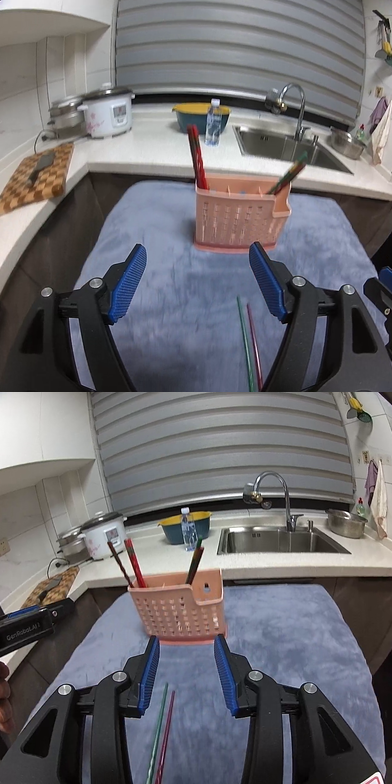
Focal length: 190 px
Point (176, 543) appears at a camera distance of 88.8 cm.
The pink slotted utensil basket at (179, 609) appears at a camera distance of 35.7 cm.
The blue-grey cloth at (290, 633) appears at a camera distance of 35.9 cm.
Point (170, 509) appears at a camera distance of 114.8 cm.
